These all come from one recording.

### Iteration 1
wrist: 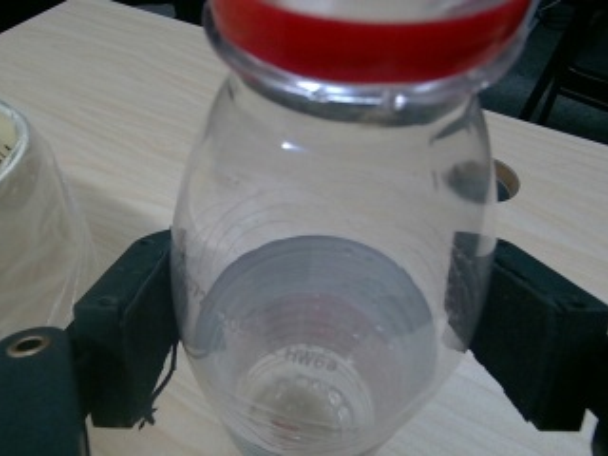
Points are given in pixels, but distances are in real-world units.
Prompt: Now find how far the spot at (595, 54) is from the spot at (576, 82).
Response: 5.5 cm


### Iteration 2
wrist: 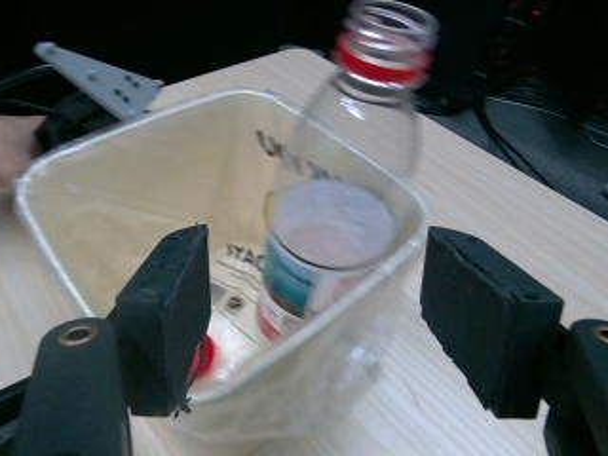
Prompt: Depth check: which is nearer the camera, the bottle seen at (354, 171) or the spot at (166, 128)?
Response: the bottle seen at (354, 171)

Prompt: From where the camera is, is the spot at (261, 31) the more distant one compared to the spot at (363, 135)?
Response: yes

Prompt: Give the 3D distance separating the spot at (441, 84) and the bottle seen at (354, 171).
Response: 175.4 cm


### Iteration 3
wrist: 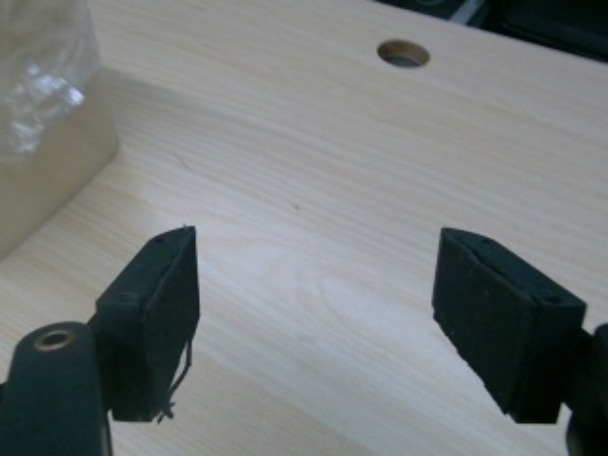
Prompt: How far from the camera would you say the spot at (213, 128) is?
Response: 31.1 cm

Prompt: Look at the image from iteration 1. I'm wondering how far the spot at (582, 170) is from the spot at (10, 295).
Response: 37.2 cm

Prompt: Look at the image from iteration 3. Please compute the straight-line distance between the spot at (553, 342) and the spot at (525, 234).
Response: 22.5 cm

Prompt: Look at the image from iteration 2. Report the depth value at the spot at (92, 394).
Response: 5.1 cm

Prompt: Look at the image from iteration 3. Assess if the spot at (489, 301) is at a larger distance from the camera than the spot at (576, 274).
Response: no

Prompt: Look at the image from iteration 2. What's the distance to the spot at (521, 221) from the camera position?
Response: 42.2 cm

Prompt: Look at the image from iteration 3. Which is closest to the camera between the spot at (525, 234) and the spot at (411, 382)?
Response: the spot at (411, 382)

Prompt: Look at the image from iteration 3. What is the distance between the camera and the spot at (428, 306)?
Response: 23.4 cm

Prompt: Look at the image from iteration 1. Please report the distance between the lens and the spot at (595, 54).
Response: 81.1 cm

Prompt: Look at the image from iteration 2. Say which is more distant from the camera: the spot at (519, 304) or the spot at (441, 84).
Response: the spot at (441, 84)

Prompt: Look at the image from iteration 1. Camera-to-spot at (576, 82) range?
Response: 83.6 cm

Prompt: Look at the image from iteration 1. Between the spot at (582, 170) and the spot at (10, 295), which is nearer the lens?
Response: the spot at (10, 295)

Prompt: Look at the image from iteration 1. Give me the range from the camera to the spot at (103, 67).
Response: 41.6 cm

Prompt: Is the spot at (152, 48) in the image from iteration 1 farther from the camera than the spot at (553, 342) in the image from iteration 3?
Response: yes

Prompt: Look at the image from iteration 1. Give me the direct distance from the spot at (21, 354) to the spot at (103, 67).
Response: 43.7 cm

